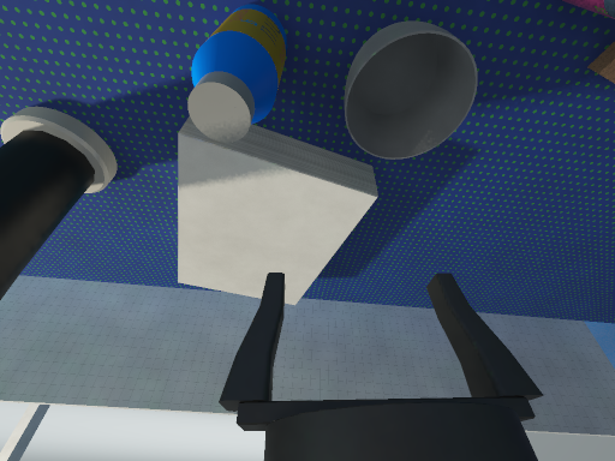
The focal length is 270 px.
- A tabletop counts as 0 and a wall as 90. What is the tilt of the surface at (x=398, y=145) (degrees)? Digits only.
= 86
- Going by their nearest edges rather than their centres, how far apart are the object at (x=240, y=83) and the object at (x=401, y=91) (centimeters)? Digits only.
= 4.3
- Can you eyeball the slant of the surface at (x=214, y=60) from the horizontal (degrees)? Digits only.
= 65
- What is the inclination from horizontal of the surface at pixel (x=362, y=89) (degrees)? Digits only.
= 1
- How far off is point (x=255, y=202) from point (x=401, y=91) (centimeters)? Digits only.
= 15.9
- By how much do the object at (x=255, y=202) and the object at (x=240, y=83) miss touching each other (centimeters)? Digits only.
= 4.0
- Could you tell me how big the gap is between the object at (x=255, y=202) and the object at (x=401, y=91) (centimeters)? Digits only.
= 4.3
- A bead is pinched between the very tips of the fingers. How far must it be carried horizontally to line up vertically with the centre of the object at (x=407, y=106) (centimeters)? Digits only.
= 4.7
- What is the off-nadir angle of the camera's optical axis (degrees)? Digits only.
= 49
